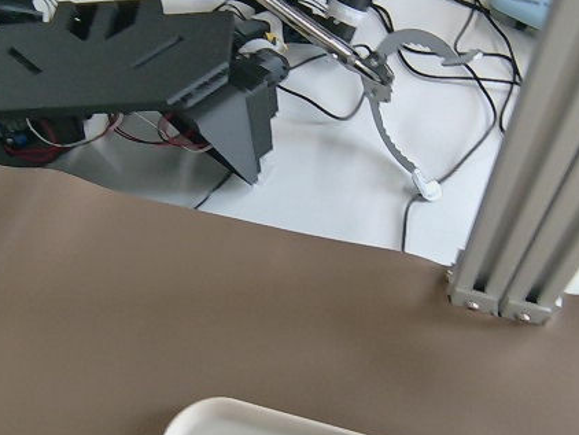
1. For this image, determine the depth of the spot at (x=209, y=55).
21.5 inches from the camera.
2. For this image, determine the depth of the spot at (x=331, y=398).
15.7 inches from the camera.
3. For this image, determine the depth of the spot at (x=482, y=151).
24.7 inches from the camera.
